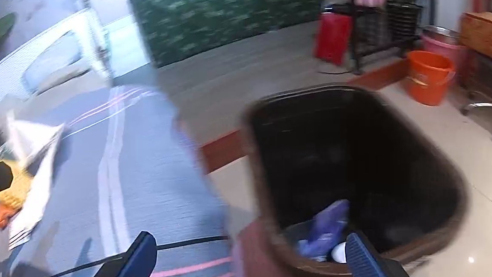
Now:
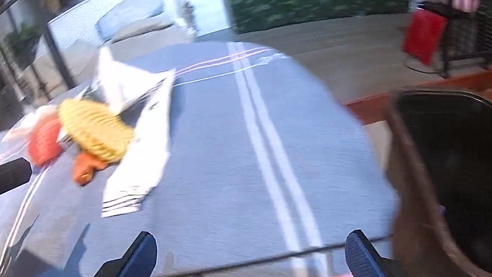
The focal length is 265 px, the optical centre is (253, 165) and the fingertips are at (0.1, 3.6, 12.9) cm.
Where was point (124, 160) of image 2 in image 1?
[24, 205]
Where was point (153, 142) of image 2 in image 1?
[41, 188]
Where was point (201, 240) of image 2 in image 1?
[58, 255]
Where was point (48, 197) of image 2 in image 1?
out of view
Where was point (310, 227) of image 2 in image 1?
[122, 237]
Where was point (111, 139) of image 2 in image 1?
[17, 190]
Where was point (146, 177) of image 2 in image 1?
[34, 215]
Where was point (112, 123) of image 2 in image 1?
[19, 176]
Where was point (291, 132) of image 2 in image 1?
[128, 164]
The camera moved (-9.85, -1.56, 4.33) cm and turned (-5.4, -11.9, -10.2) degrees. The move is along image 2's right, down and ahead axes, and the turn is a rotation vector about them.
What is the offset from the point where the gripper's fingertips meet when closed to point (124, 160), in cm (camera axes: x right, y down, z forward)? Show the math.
Same point in image 1: (24, 205)
Lens distortion: too large to triangulate
Depth by eye ~ 22.7 cm
Right of the camera ~ -12.1 cm
Down from the camera ~ -0.5 cm
Offset = (right, down, depth) - fingertips = (-12.1, -0.5, 22.7) - (0.1, 3.6, 12.9) = (-12.2, -4.1, 9.8) cm
Would closing now pinch that exact spot? no
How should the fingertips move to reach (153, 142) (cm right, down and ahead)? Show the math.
Same point in image 1: (41, 188)
Lens distortion: too large to triangulate
Depth by eye ~ 22.9 cm
Right of the camera ~ -9.1 cm
Down from the camera ~ -2.1 cm
Offset = (right, down, depth) - fingertips = (-9.1, -2.1, 22.9) - (0.1, 3.6, 12.9) = (-9.2, -5.7, 10.0) cm
Would closing now pinch that exact spot? no
